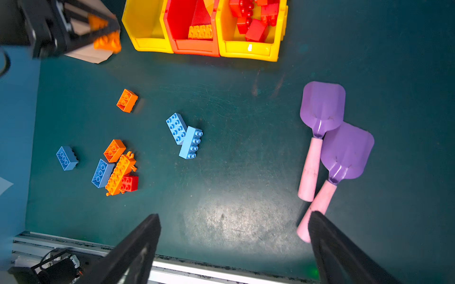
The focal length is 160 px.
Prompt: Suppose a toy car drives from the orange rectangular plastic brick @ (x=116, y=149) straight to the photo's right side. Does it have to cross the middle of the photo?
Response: yes

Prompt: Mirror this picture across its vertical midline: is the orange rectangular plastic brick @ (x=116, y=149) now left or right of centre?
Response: right

